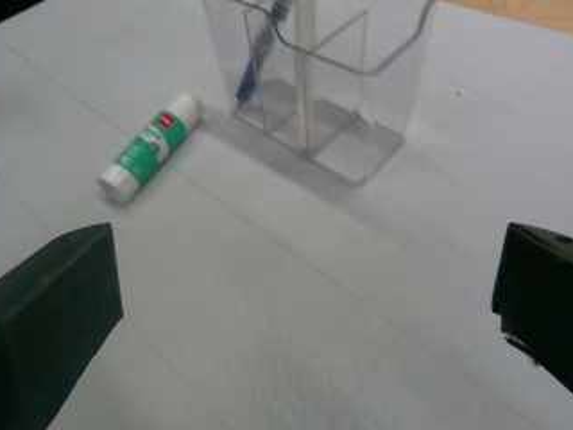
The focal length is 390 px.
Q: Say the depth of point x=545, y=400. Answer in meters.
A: 0.179 m
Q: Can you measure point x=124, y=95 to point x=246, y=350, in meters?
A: 0.257 m
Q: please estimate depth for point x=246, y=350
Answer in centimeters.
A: 20.3 cm
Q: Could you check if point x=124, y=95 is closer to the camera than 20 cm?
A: No
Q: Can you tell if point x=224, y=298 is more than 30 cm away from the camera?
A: No
